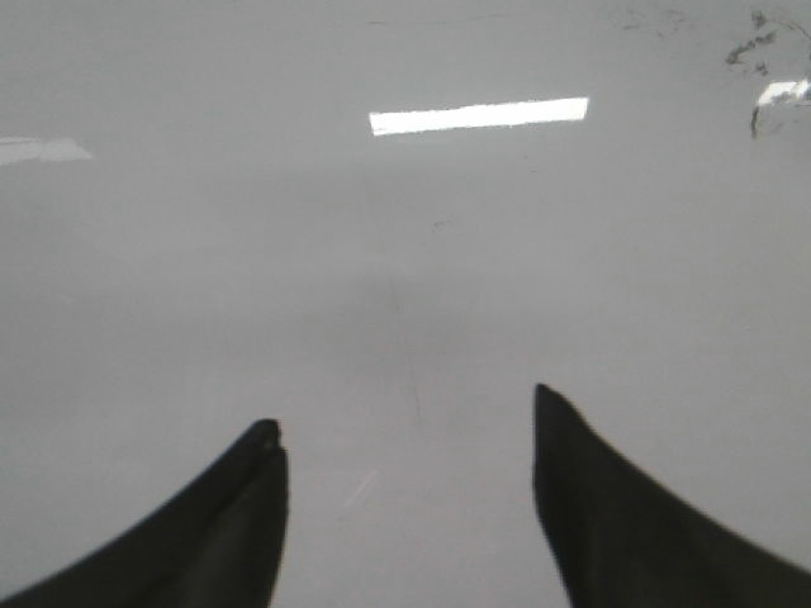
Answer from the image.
Depth-wise, along the approach, the whiteboard at <418, 252> lies in front of the fingers by two hundred twelve millimetres.
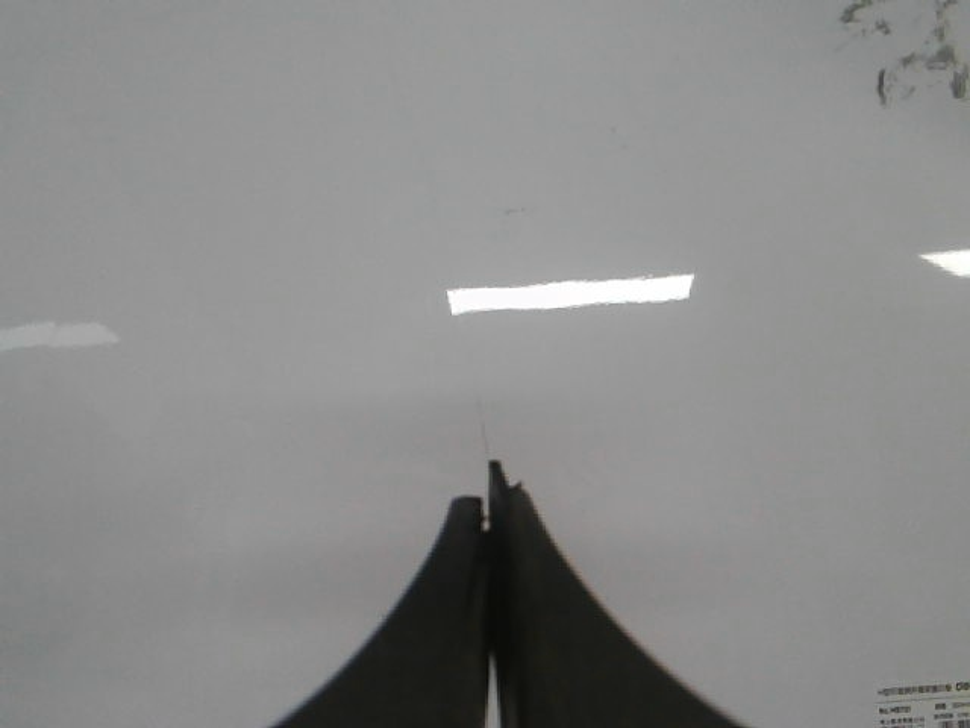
Depth-wise, along the approach, the small printed label at <922, 706> lies in front of the fingers by one hundred thirty-six millimetres.
